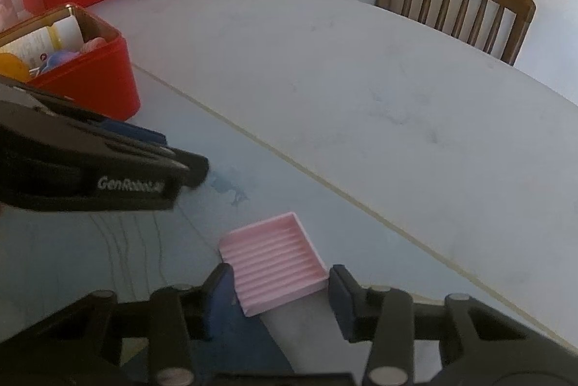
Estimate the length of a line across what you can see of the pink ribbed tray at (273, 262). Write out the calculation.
True size ≈ 4.0 cm
Opposite edges: (258, 222), (289, 302)
Apparent size = sqrt((289 - 258)^2 + (302 - 222)^2) = 86 px
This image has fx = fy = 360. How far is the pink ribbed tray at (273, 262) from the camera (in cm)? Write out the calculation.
Depth = focal length * true size / apparent size = 360 * 4.0 / 86 = 16.7 cm
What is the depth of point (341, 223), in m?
0.20
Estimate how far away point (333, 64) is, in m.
0.32
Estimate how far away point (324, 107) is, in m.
0.27
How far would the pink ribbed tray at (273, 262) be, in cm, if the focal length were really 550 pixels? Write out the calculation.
Depth = focal length * true size / apparent size = 550 * 4.0 / 86 = 25.6 cm
